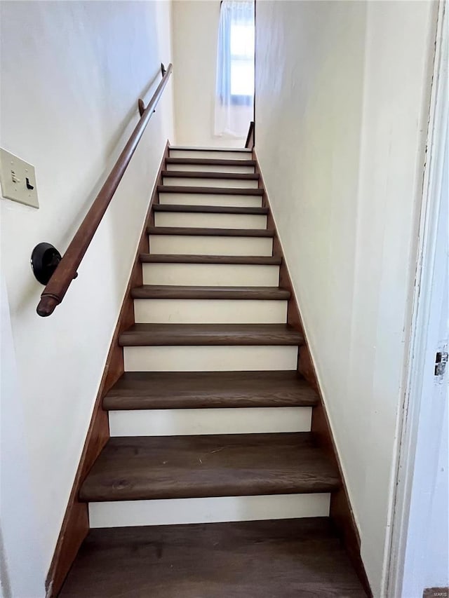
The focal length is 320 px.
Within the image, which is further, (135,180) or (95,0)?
(135,180)

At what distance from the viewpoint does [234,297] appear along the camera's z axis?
1.60 meters

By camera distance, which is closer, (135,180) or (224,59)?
(135,180)

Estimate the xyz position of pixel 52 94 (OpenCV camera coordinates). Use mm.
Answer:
(-470, -559, 877)

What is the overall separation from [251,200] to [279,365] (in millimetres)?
1429

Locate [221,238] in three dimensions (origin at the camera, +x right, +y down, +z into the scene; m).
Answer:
(-0.02, -0.37, 1.99)

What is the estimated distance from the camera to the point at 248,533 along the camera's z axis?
1.03m

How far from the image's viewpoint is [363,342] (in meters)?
0.90

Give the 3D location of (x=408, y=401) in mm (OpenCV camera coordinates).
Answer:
(414, 230, 723)

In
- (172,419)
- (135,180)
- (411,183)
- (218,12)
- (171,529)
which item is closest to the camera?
(411,183)

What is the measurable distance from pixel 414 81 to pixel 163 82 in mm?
2269

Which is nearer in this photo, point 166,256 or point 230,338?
point 230,338

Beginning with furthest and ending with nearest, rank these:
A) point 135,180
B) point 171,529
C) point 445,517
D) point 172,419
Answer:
point 135,180 > point 172,419 > point 171,529 > point 445,517

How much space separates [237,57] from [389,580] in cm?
491

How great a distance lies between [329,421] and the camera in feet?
3.72

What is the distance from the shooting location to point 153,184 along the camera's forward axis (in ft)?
7.53

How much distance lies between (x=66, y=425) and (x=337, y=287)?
950 millimetres

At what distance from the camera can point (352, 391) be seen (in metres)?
0.97

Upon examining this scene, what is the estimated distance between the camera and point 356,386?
948 millimetres

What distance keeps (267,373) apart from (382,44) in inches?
46.1

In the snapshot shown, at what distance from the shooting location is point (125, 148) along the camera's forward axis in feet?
4.48

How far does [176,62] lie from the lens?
399 centimetres

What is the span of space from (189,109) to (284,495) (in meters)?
4.39
